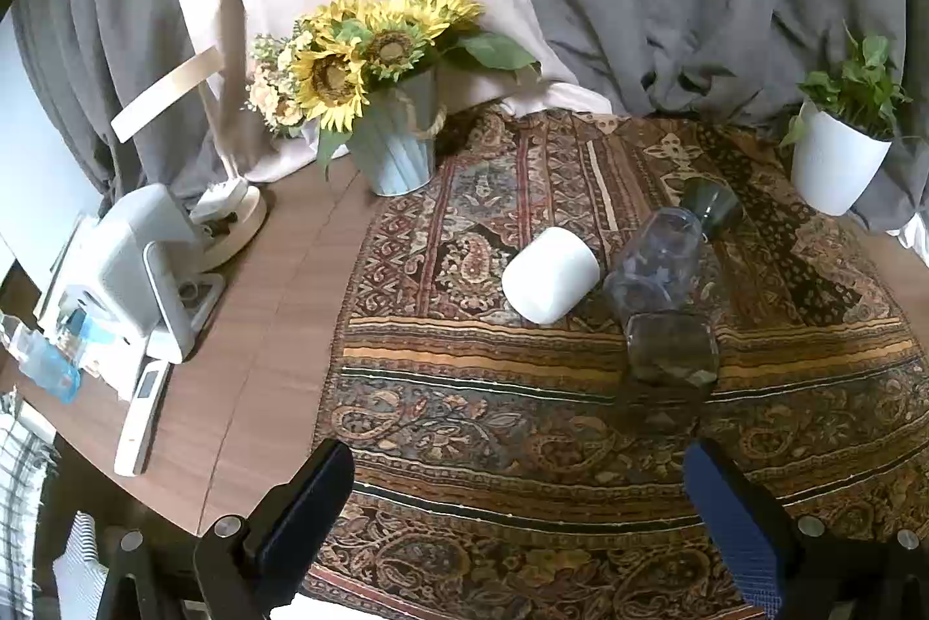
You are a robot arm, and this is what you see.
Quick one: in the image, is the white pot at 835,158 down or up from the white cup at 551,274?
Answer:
up
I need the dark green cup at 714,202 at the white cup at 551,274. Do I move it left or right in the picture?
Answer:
left
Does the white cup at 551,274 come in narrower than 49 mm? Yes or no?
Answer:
no
